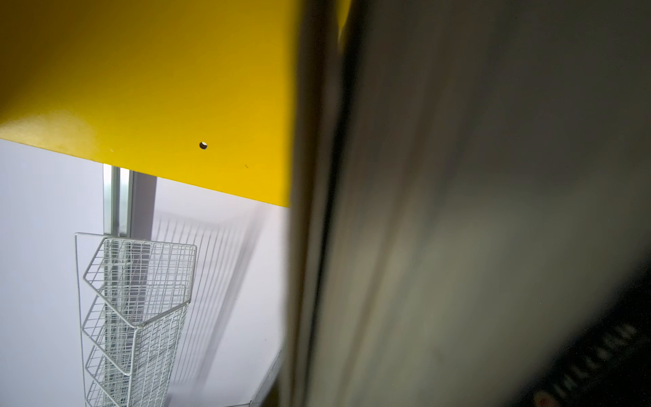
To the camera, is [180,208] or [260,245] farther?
[260,245]

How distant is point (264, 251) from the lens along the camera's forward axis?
49.7 centimetres

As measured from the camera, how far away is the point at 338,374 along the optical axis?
6.4cm

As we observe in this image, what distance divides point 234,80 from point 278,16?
0.056 meters

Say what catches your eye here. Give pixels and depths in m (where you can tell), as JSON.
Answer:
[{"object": "wire rack", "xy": [137, 299]}, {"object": "yellow shelf", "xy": [158, 88], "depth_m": 0.169}]

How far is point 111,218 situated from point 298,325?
1.119ft

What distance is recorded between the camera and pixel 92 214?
35.1 cm

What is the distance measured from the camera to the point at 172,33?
0.520ft

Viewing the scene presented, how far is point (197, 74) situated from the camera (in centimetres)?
17.3

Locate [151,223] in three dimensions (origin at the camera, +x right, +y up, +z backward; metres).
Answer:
(-0.315, -0.045, -0.406)

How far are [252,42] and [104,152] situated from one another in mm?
138

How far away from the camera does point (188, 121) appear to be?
0.603 ft

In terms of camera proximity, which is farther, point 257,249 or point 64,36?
point 257,249

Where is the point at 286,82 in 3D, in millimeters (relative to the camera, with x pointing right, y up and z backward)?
(-36, 89, -193)

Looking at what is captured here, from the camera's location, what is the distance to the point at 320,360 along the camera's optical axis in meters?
0.213

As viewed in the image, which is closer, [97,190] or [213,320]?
[97,190]

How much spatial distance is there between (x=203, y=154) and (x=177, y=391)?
2.769ft

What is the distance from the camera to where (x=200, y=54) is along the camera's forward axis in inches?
6.63
